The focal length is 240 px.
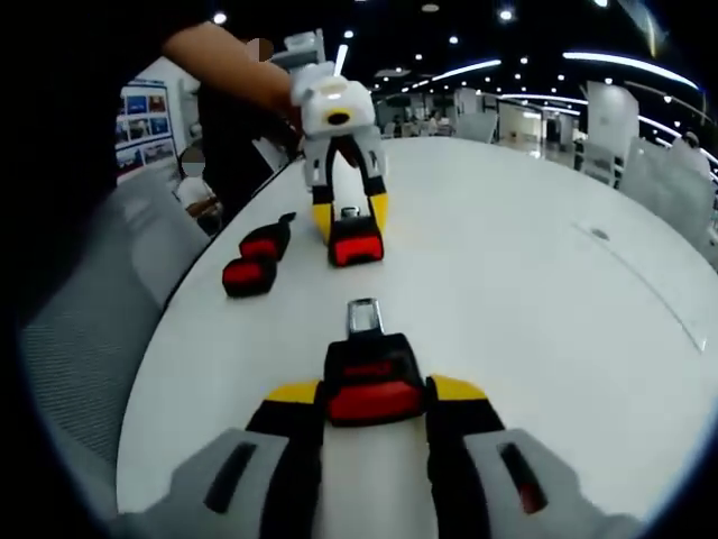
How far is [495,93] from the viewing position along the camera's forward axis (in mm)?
3860

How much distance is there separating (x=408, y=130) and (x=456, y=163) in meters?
4.862

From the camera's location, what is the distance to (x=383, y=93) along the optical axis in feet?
15.479

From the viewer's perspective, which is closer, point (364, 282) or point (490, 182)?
point (364, 282)

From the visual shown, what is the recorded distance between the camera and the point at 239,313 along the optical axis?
7.54 inches

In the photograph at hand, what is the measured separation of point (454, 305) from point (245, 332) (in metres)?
0.168

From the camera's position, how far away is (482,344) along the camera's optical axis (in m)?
0.141

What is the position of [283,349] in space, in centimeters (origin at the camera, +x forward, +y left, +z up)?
(15.7, 6.0, -5.3)

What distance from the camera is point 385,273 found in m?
0.215

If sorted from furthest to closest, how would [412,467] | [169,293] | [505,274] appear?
1. [169,293]
2. [505,274]
3. [412,467]

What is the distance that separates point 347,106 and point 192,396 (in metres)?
0.283

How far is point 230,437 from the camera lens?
0.175 ft

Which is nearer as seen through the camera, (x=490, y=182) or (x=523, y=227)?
(x=523, y=227)

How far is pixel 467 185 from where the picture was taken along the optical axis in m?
0.414

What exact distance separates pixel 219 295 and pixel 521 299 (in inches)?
11.38

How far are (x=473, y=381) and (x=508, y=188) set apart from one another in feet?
1.421

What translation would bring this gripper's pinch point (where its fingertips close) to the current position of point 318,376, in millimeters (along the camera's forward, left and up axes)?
(12, 35, -1)

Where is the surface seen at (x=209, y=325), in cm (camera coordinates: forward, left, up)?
(18.3, 14.6, -4.6)

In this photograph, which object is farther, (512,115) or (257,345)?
(512,115)

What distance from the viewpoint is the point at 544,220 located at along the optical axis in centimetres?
27.6

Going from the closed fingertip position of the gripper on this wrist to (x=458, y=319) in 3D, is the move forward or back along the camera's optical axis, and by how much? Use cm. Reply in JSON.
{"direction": "forward", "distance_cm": 3.6}

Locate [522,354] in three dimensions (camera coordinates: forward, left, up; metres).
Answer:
(0.128, -0.103, -0.052)

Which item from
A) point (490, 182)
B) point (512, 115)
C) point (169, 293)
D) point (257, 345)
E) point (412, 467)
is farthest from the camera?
point (512, 115)

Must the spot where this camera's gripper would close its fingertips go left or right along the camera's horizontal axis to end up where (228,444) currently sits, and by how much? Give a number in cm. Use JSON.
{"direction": "left", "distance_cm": 4.6}

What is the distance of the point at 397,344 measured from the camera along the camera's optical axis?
0.407 ft

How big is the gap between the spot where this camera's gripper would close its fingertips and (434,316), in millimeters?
70

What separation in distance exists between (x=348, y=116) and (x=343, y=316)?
7.56 inches
